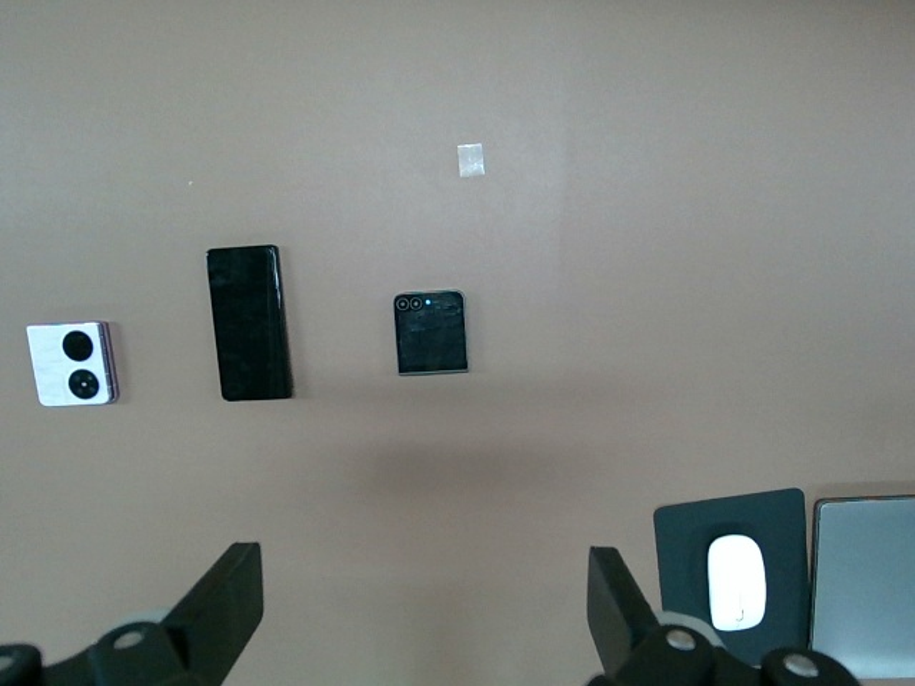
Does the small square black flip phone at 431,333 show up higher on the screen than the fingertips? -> yes
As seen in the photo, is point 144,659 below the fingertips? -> yes
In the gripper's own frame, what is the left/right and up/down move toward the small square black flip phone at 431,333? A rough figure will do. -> left by 2 cm, up by 4 cm
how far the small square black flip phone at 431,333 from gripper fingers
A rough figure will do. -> 41 cm
